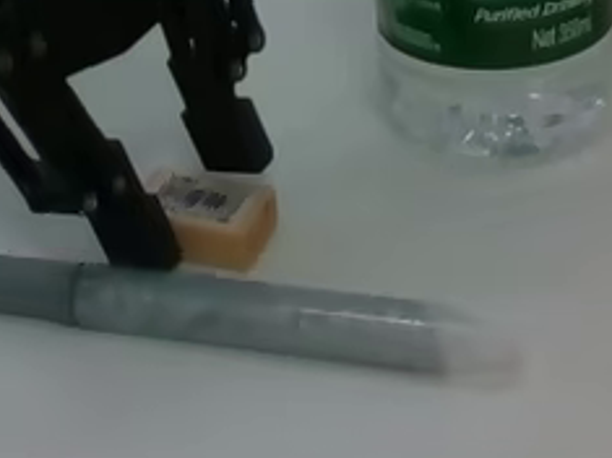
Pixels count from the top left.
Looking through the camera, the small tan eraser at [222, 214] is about 15.0 in away.
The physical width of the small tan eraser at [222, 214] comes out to 1.0 in.
